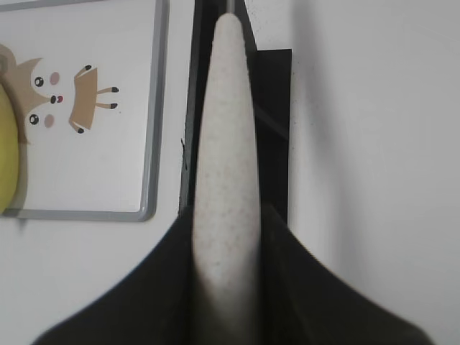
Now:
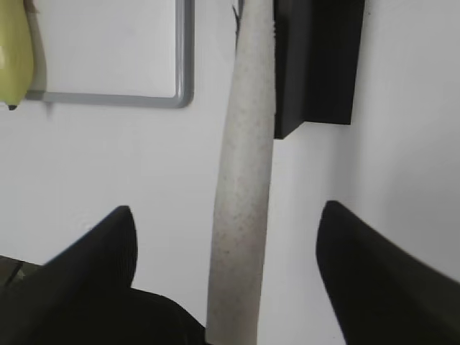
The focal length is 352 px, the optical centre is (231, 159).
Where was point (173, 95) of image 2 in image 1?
[138, 210]
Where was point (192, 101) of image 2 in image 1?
[154, 216]
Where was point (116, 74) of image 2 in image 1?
[90, 193]
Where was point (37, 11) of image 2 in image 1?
[28, 143]
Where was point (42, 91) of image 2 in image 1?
[19, 209]
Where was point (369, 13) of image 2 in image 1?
[293, 148]
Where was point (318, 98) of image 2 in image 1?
hidden
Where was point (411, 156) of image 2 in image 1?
[339, 261]
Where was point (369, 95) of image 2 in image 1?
[300, 209]
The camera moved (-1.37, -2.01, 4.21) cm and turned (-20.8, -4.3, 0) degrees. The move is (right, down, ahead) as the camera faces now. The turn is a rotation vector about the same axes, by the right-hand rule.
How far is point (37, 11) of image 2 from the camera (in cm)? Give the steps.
In image 1: (28, 143)
Lens distortion: small
Corrected for the turn = (28, 143) rotated by (20.8, 4.3, 0) degrees = (46, 10)
Disparity in x = 46 - 37 = 9 px, too small to triangulate
Depth ≈ 27.9 cm
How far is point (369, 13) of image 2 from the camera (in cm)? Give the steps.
In image 1: (293, 148)
Lens distortion: small
Corrected for the turn = (293, 148) rotated by (20.8, 4.3, 0) degrees = (327, 11)
Disparity in x = 327 - 369 = -42 px
Pixels from centre = 327 - 231 = 96 px
Depth = (focal length × move right - pixels from centre × move ahead) / disparity = (352 × (-1.37) - 96 × 4.21) / (-42) = (-482.24 - 404.16) / (-42) = -886.4 / (-42) = 21.1 cm
